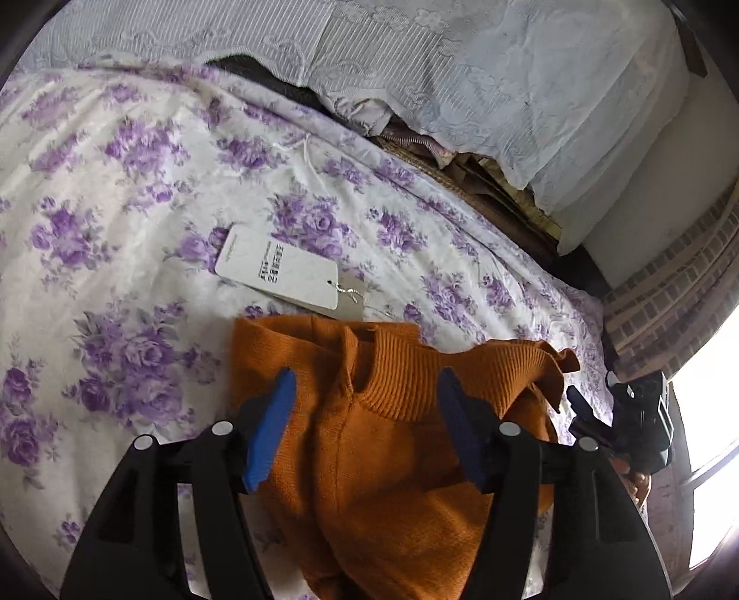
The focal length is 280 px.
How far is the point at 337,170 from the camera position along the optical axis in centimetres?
25.1

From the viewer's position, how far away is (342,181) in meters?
0.249

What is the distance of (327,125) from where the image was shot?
0.859 ft

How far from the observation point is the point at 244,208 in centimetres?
18.9

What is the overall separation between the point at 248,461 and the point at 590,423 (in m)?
0.350

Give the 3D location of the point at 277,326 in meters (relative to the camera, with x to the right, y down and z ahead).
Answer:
(-0.049, 0.013, 0.153)

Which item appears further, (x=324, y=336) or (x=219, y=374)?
(x=324, y=336)

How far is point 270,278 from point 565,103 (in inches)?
22.59

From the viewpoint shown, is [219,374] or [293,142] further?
[293,142]

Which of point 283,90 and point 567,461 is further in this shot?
point 283,90

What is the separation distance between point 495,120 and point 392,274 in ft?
1.198

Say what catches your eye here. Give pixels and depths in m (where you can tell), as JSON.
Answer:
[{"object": "white lace cover", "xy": [508, 69]}, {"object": "beige tag", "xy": [349, 303], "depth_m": 0.204}, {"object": "curtain", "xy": [670, 296]}, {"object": "purple-flowered bedsheet", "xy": [116, 208]}, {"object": "orange knit sweater", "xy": [393, 485]}]

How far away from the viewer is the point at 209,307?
0.140 meters

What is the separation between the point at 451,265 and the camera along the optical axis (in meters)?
0.298

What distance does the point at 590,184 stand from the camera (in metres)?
0.521

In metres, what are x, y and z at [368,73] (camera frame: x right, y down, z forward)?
(0.004, -0.334, 0.312)

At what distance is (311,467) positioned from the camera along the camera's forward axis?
10.8 cm

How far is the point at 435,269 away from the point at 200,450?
0.266 m
